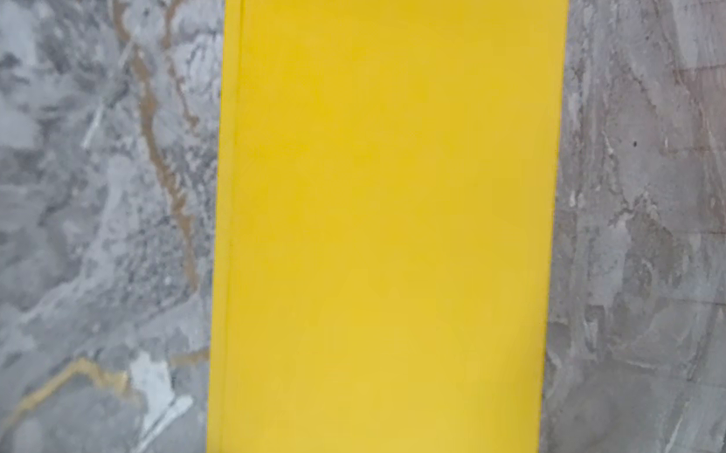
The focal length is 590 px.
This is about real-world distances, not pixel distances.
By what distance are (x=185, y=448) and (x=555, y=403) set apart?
0.517 ft

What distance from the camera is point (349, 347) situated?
0.386ft

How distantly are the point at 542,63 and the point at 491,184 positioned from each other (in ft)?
0.159

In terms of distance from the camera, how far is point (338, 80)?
11.2 centimetres

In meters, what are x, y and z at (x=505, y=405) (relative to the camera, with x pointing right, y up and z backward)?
(0.038, -0.047, -0.176)

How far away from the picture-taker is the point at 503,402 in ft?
0.571

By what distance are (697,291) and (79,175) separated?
41.7cm

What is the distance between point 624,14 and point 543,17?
0.097 meters

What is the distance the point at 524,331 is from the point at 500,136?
2.16 inches

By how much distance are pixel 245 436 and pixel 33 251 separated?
0.047 meters

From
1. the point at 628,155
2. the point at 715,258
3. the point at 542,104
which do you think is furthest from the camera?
the point at 715,258

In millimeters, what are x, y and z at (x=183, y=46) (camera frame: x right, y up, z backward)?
(-27, 25, -84)

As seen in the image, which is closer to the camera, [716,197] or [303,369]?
[303,369]

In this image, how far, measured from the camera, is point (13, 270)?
65 mm

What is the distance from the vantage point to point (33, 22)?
2.59 inches

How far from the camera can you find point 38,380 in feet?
0.222

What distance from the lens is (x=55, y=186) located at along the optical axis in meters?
0.069

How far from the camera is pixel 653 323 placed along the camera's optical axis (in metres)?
0.319

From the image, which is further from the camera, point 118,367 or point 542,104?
point 542,104

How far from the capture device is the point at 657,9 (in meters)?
0.314

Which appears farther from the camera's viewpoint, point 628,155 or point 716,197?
point 716,197

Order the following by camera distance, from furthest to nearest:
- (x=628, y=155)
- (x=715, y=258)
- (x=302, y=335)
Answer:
(x=715, y=258) → (x=628, y=155) → (x=302, y=335)

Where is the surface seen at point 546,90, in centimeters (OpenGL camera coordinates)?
(5.4, 3.9, -19.2)
